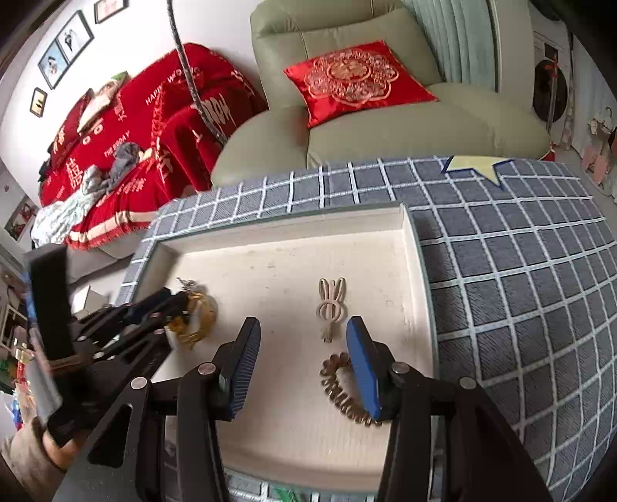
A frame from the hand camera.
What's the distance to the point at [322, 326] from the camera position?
Approx. 17.8 centimeters
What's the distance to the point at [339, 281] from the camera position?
Approx. 19.4 centimeters
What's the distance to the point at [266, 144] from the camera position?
Approx. 53.1 centimeters
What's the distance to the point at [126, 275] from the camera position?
Approx. 30.1 centimeters
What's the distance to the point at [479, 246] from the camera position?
Approx. 17.3 centimeters
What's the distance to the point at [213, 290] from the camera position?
Approx. 23.0 centimeters
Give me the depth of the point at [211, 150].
Approx. 65.8 centimeters
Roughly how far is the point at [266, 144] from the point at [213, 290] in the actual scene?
Approx. 44.1 centimeters
